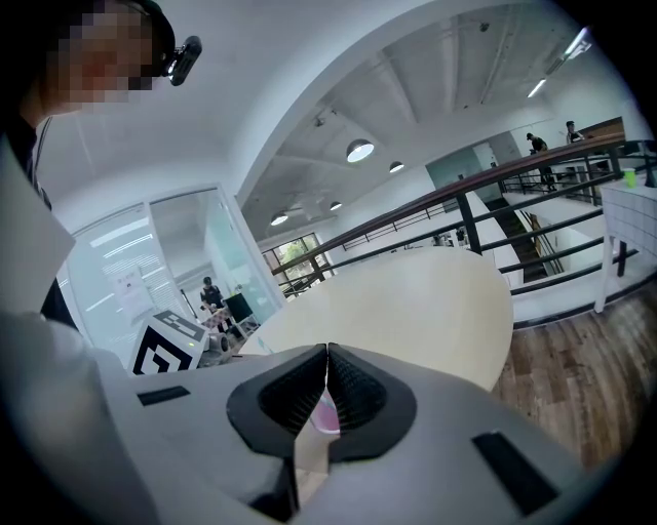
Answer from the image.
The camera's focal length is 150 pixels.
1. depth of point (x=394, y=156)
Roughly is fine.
497 centimetres.
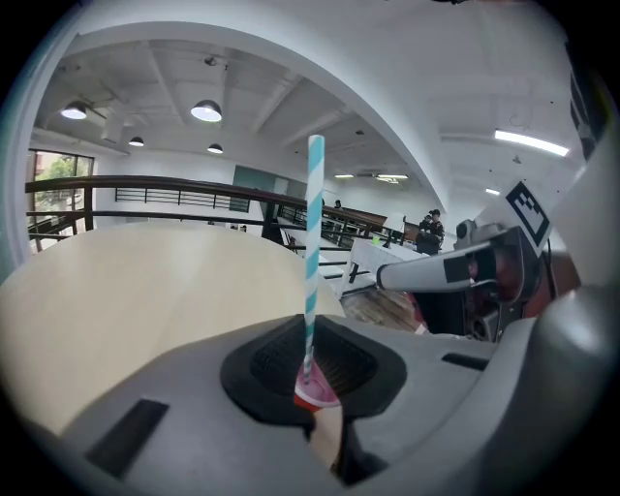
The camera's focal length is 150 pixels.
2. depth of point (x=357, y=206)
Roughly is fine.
655 centimetres.
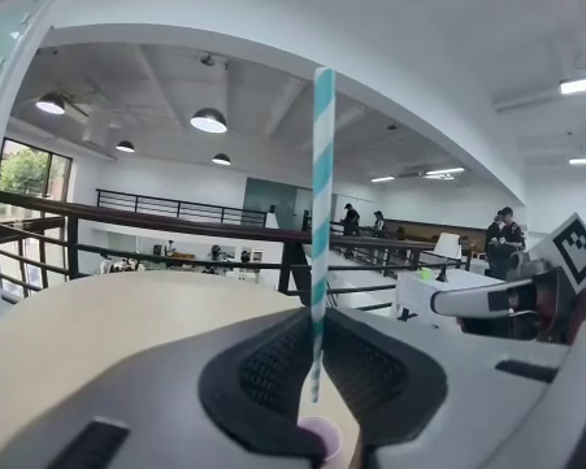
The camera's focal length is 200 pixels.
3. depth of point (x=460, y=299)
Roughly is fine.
15 centimetres.
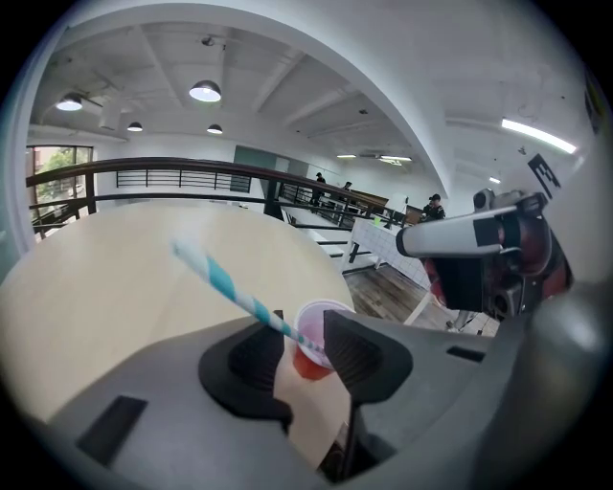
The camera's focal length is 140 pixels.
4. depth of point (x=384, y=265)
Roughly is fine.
238 centimetres.
